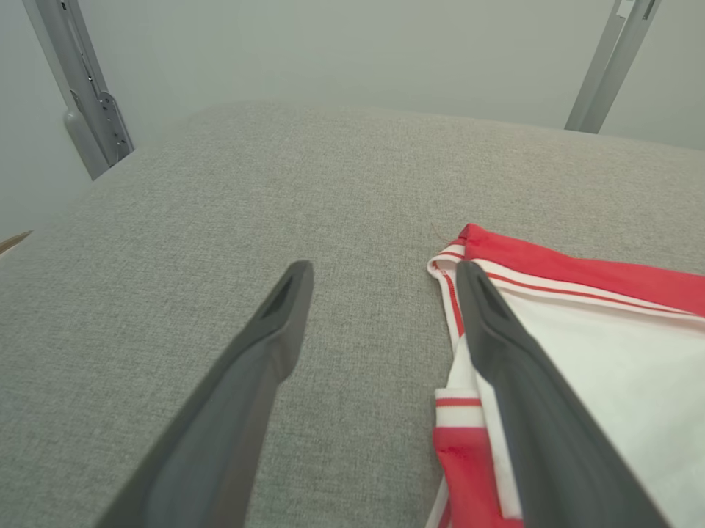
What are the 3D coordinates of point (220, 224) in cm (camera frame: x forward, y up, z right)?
(24.8, 2.7, -9.0)

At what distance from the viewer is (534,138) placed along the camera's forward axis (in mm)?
366

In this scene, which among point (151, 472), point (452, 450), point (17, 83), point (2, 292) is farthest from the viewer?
point (17, 83)

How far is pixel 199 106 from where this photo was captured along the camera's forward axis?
2.494 ft

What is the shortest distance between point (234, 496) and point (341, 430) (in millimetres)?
101

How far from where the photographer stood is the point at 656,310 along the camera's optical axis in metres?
0.176

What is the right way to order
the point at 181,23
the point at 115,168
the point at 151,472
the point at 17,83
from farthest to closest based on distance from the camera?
the point at 181,23 → the point at 17,83 → the point at 115,168 → the point at 151,472

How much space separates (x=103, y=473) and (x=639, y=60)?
0.886 metres

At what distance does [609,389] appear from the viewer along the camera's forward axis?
0.156 m

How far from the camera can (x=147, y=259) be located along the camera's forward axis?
225mm

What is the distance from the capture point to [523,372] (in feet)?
0.230

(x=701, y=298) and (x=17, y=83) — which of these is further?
(x=17, y=83)

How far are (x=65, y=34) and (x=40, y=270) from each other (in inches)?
26.23

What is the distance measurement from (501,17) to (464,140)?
0.403 metres

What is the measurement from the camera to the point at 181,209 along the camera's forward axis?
26.3cm

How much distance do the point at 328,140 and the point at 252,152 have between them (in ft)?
0.235

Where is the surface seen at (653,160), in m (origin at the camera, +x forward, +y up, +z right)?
(0.343, 0.107, 0.311)

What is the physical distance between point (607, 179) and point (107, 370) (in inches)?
15.25

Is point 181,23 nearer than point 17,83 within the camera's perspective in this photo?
No

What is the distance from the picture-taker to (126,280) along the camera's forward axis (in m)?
0.214

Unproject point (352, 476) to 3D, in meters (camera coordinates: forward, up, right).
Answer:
(0.148, -0.087, 0.000)

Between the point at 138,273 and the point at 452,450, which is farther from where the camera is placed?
the point at 138,273

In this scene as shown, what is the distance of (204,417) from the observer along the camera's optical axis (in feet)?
0.207
